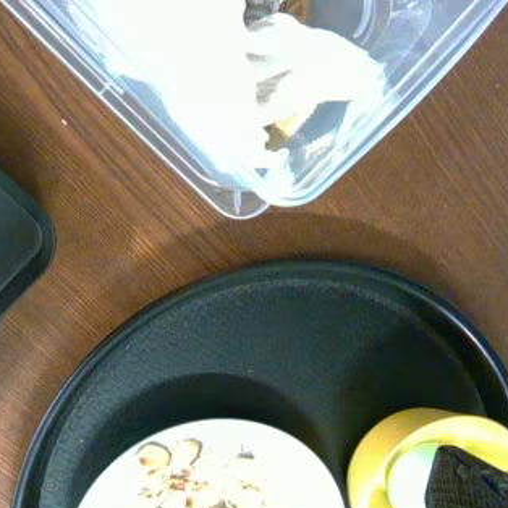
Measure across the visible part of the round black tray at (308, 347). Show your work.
Actual span ≈ 30.4 cm
Opposite edges: (27, 460), (477, 334)
Apparent span = √((477 - 27)² + (460 - 334)²) = 467 px
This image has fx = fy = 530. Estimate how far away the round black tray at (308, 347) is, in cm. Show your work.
Distance = focal length × actual span / apparent span = 530 × 30.4 / 467 = 34.5 cm
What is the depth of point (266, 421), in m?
0.351
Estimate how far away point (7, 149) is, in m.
0.301
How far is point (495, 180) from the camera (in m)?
0.361
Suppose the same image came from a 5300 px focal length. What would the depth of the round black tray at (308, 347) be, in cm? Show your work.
Distance = focal length × actual span / apparent span = 5300 × 30.4 / 467 = 345.0 cm
